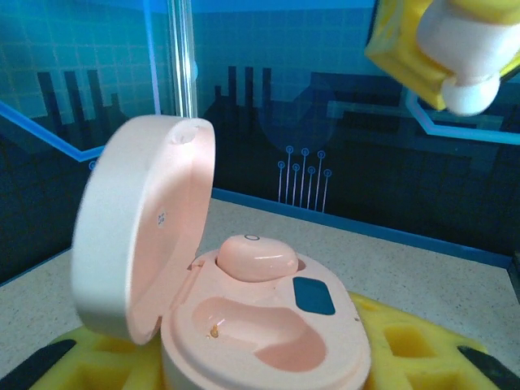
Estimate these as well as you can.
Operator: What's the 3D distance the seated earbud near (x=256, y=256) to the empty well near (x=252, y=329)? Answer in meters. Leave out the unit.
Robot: 0.019
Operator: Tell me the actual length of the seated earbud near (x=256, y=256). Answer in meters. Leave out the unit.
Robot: 0.020
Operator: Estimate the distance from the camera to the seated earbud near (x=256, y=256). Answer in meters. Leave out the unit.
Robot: 0.077
